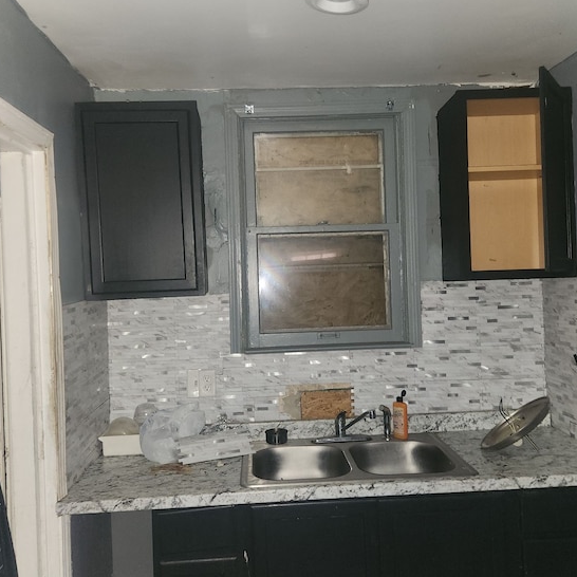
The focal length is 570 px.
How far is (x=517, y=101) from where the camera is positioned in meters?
2.46

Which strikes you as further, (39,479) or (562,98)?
(562,98)

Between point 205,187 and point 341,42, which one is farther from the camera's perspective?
point 205,187

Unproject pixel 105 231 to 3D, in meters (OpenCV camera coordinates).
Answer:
(-0.74, -0.23, 2.30)

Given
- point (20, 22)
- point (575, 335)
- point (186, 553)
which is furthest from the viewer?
point (575, 335)

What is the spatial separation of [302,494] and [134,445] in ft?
2.72

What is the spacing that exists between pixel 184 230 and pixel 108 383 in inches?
33.4

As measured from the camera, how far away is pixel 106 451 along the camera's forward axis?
8.11ft

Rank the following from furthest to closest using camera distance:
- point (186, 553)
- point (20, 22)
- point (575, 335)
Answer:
point (575, 335)
point (186, 553)
point (20, 22)

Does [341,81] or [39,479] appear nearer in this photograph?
[39,479]

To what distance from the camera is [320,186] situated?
2740 mm

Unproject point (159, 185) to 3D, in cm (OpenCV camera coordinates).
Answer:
(-52, -42, 230)

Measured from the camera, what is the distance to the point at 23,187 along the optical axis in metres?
1.88

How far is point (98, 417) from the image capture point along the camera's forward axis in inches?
98.0

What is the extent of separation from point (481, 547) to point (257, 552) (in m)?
0.82

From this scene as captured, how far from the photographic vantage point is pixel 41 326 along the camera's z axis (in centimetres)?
191

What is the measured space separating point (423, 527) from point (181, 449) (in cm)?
98

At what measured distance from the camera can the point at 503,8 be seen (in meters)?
1.89

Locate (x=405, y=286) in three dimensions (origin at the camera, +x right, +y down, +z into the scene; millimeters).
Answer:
(558, -8, 2747)

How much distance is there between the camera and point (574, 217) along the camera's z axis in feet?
7.87

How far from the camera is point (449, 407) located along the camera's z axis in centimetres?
274

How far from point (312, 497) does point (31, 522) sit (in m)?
0.95

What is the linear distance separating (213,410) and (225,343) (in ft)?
1.03
